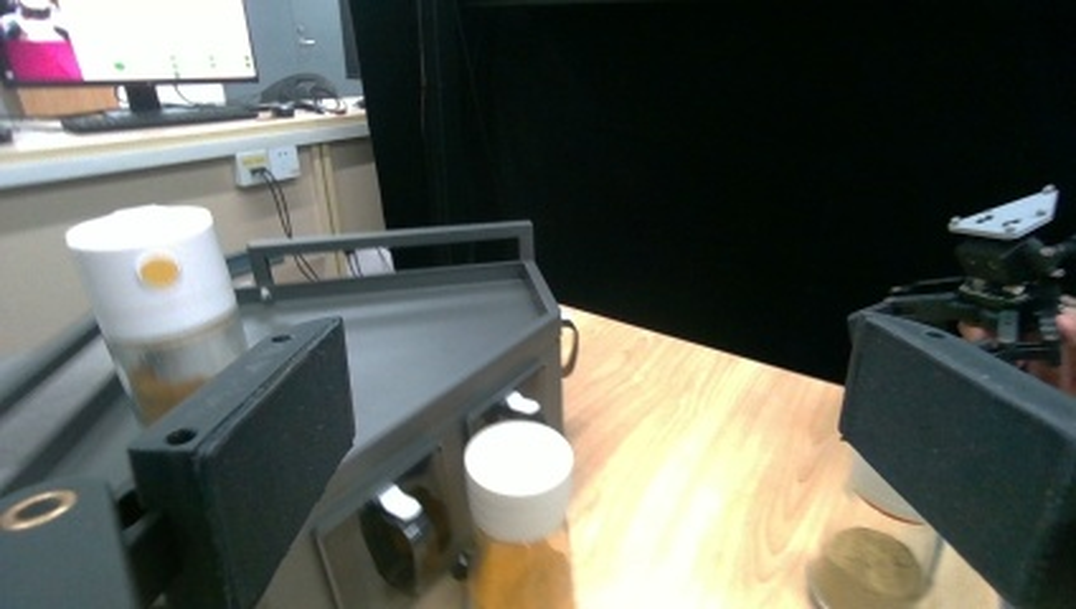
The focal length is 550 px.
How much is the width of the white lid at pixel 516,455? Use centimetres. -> 4.6 centimeters
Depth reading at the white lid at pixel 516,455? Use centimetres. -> 26.5 centimeters
